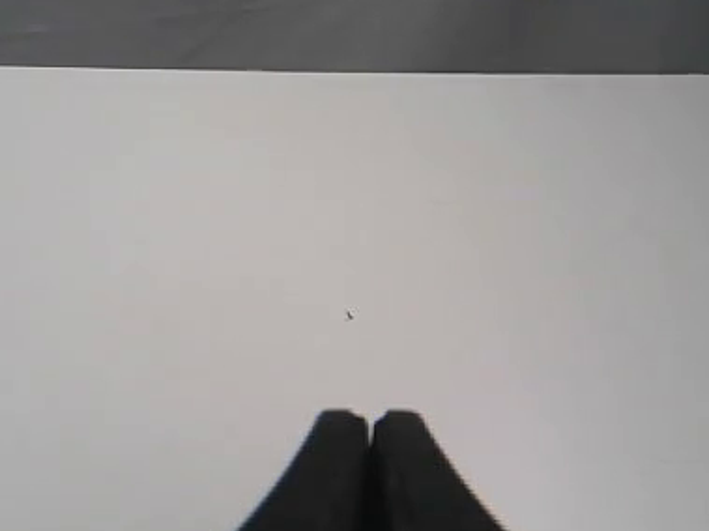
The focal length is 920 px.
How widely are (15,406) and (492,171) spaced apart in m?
0.28

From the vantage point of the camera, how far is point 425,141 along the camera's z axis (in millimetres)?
523

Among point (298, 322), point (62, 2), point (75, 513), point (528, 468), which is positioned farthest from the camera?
point (62, 2)

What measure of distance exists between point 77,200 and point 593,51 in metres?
0.64

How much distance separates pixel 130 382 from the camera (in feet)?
1.14

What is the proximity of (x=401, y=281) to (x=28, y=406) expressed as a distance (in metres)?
0.17

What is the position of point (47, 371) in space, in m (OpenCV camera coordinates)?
(-0.115, 0.040, 0.347)

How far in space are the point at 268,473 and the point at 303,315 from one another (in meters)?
0.09

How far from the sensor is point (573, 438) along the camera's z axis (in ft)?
1.17

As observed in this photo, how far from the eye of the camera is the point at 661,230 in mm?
478

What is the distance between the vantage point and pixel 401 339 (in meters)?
0.39

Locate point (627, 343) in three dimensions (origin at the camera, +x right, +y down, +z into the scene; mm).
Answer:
(120, 34, 405)

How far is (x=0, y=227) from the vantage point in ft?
1.35

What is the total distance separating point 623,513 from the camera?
0.33 m

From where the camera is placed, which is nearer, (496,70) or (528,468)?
(528,468)

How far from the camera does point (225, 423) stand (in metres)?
0.34

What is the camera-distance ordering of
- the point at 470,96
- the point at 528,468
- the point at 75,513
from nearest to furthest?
the point at 75,513
the point at 528,468
the point at 470,96

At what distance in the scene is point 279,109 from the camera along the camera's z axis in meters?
0.53

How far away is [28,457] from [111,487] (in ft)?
0.10

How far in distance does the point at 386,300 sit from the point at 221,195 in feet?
0.35

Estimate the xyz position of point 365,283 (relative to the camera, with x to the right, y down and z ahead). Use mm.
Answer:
(5, 8, 416)

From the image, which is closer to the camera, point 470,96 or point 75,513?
point 75,513

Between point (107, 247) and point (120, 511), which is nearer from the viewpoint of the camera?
point (120, 511)
